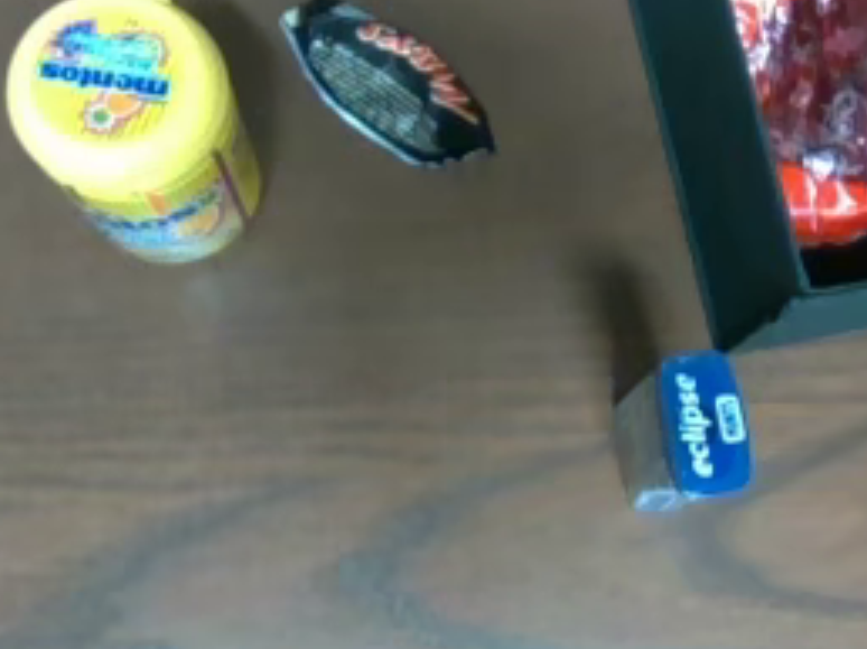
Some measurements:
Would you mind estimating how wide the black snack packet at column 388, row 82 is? 1.5 inches.
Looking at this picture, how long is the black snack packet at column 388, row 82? 3.0 inches.
